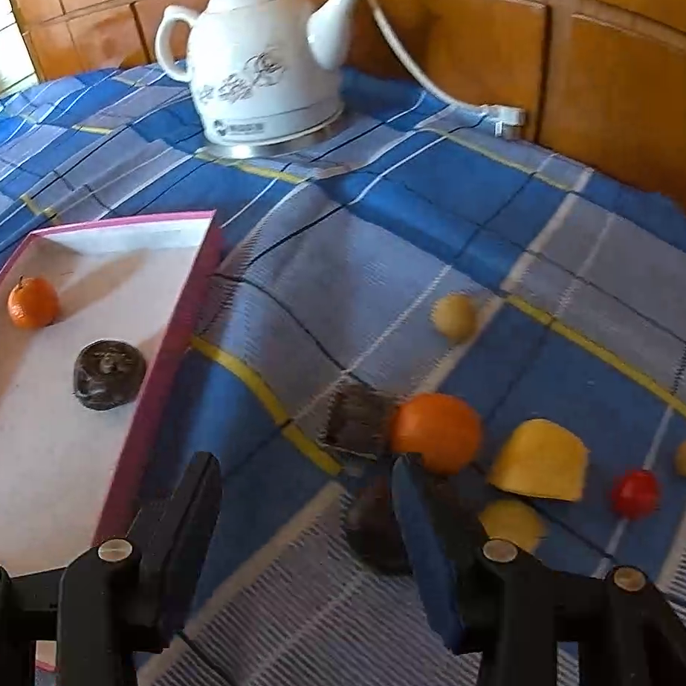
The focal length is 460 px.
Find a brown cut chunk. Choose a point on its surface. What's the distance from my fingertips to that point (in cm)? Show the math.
Where the fingertips would meet: pixel (310, 466), depth ≈ 12.9 cm
Brown cut chunk: pixel (357, 421), depth ≈ 20.0 cm
Ahead = object depth - fingertip depth = 20.0 - 12.9 = 7.1 cm
Right of the fingertips ≈ 2.1 cm
Down from the fingertips ≈ -0.1 cm
Total distance = √(ahead² + right² + down²) = √(7.1² + 2.1² + (-0.1)²) = 7.4 cm
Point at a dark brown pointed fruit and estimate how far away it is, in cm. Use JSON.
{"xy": [375, 528], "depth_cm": 17.3}
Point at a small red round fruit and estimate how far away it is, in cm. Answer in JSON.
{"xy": [635, 493], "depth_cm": 17.1}
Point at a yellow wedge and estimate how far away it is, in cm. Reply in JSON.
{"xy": [539, 461], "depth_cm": 18.4}
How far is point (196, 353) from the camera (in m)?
0.27
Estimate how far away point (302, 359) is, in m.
0.25
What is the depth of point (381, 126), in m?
0.44
